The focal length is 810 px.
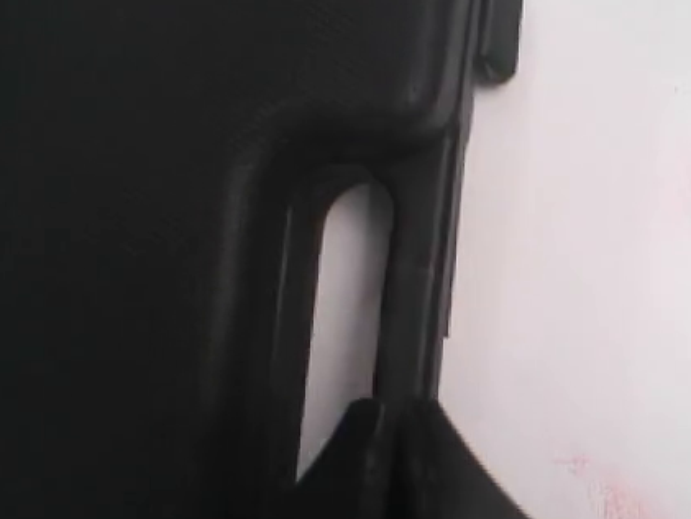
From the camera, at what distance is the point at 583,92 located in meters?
0.221

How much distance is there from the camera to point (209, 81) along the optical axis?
0.188m

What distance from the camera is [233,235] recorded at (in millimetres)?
186

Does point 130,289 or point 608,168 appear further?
point 608,168

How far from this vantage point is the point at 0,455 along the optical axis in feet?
0.630

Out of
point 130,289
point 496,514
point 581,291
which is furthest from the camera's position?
point 581,291

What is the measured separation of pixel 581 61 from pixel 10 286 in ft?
0.519

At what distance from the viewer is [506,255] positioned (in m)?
0.222

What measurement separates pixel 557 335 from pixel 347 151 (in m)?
0.078

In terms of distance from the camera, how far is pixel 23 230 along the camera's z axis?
196 mm

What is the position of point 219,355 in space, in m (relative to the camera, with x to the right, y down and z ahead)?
(-0.029, 0.022, 0.184)

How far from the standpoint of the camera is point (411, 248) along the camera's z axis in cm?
18.8

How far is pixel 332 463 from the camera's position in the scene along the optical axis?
9.4 centimetres

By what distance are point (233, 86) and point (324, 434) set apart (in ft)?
0.332

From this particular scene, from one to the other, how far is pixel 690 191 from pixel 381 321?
0.091 metres

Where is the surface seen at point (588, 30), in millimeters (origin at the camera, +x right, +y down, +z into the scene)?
(67, -63, 222)

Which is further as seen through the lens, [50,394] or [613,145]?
[613,145]

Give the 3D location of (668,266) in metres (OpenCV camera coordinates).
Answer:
(0.085, 0.002, 0.211)

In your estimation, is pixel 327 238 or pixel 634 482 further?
pixel 327 238

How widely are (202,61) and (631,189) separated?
0.379 feet

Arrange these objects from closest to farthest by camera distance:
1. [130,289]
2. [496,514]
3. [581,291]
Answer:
1. [496,514]
2. [130,289]
3. [581,291]

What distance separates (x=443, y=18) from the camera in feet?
0.591

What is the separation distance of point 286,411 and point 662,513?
100 millimetres
